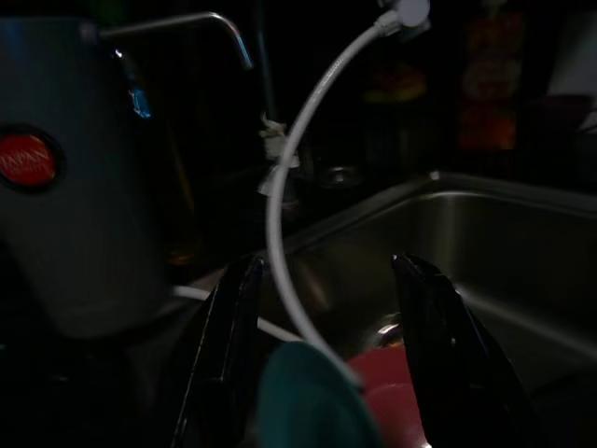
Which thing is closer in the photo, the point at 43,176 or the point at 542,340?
the point at 43,176

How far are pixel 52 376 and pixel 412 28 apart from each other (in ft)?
1.401

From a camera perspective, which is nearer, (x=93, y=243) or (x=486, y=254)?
(x=93, y=243)

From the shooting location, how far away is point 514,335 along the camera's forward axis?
1.720ft

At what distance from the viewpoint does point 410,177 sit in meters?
0.601

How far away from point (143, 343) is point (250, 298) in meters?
0.309

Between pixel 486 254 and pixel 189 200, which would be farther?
pixel 486 254

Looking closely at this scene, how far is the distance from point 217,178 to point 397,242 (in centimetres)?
26.9

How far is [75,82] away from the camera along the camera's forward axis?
25.0cm

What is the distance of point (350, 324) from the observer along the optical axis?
20.40 inches

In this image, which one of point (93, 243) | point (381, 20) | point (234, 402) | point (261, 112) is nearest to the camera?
point (234, 402)

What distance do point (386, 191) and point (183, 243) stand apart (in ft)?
0.989

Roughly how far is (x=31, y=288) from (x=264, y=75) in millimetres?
318

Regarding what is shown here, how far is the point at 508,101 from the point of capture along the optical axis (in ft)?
1.902

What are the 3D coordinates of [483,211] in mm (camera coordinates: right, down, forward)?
(262, -19, 552)

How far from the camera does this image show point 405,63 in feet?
2.012

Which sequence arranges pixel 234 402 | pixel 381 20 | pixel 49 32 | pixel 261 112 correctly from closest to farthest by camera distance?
pixel 234 402
pixel 49 32
pixel 381 20
pixel 261 112

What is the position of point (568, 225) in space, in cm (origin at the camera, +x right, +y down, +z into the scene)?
(33.5, 0.1, 47.8)

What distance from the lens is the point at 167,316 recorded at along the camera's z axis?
38.0 cm

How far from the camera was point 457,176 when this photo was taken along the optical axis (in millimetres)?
600

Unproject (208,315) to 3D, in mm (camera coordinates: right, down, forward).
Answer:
(-20, 19, 81)

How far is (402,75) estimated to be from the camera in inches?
23.20

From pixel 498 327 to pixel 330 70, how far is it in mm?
426
